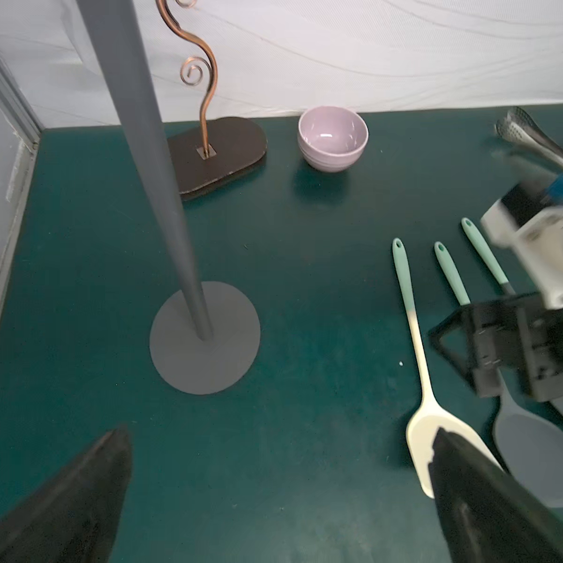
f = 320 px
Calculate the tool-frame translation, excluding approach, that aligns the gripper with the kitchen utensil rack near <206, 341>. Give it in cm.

9.3 left and 16.6 down

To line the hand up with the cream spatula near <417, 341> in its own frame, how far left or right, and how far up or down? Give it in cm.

18.1 right and 17.5 down

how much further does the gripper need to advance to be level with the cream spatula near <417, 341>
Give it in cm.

26.8

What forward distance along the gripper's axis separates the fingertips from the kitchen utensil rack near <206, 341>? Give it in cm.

25.8

